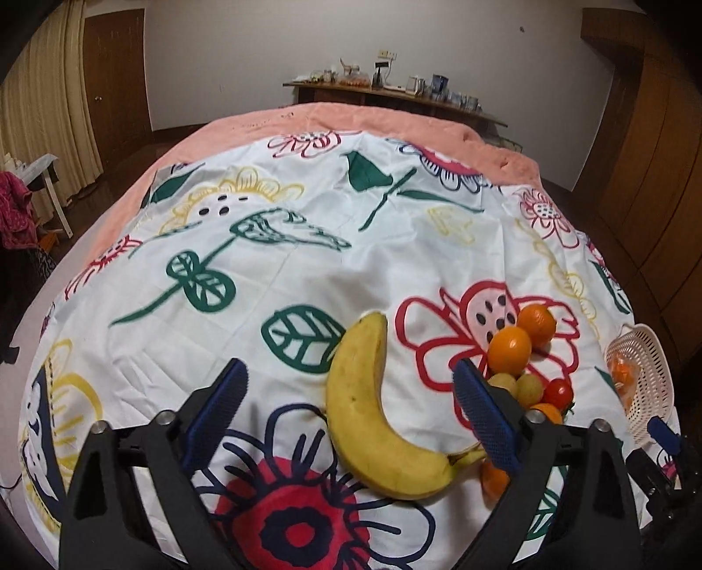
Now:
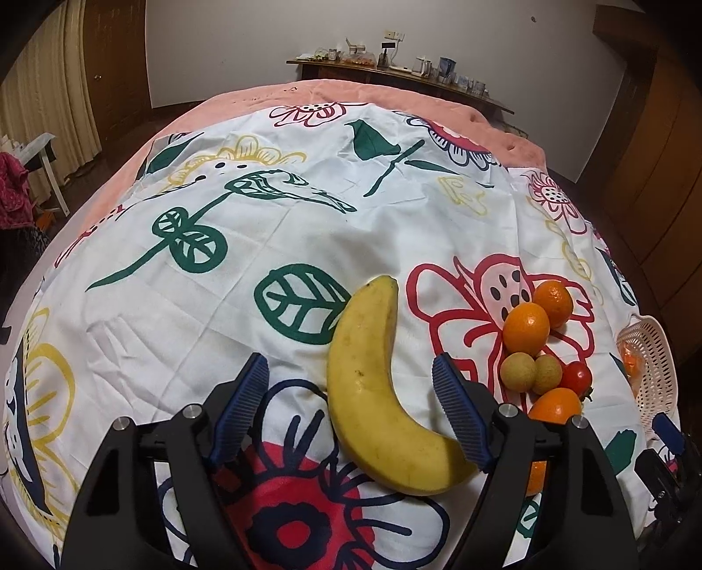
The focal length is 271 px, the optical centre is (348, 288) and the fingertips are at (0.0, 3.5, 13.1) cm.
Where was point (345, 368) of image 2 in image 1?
[341, 394]
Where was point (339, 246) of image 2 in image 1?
[335, 286]
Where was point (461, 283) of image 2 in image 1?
[447, 313]
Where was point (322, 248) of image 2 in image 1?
[319, 289]
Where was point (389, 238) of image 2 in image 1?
[380, 274]
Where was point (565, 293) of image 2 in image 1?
[547, 315]
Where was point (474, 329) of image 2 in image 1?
[459, 354]
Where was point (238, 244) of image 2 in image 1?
[245, 287]
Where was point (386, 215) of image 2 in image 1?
[378, 253]
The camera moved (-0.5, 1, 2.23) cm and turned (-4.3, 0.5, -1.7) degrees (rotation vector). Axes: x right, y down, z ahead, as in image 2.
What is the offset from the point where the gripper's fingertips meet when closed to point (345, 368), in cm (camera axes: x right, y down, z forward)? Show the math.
In image 1: (341, 394)
Lens distortion: small
Corrected for the turn = (341, 394) rotated by (4.3, -0.5, 1.7) degrees = (336, 371)
Shift in x = 336 − 345 = -9 px, too small to triangulate
Depth ≈ 11.4 cm
Right of the camera = (x − centre x) × depth / focal length = (345 − 348) × 11.4 / 271 = -0.1 cm
Down from the camera = (y − centre y) × depth / focal length = (368 − 288) × 11.4 / 271 = 3.4 cm
From the fingertips = (right, down, depth) − fingertips = (-0.1, 3.4, 11.4) − (0.0, 3.5, 13.1) = (-0.1, -0.1, -1.7) cm
Between the fingers? yes
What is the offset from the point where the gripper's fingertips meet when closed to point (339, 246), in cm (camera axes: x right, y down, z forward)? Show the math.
In image 1: (335, 286)
Lens distortion: small
Corrected for the turn = (335, 286) rotated by (4.3, -0.5, 1.7) degrees = (333, 265)
Shift in y = 265 − 246 = 19 px
Pixels from centre = 265 − 288 = -23 px
Depth = (focal length × move down − pixels from centre × move ahead) / shift = (271 × 1 − (-23) × 2.23) / 19 = (271 − (-51.29)) / 19 = 322.29 / 19 = 17.0 cm
Right of the camera = (x − centre x) × depth / focal length = (339 − 348) × 17.0 / 271 = -0.6 cm
Down from the camera = (y − centre y) × depth / focal length = (246 − 288) × 17.0 / 271 = -2.6 cm
From the fingertips = (right, down, depth) − fingertips = (-0.6, -2.6, 17.0) − (0.0, 3.5, 13.1) = (-0.6, -6.1, 3.9) cm
Between the fingers? no
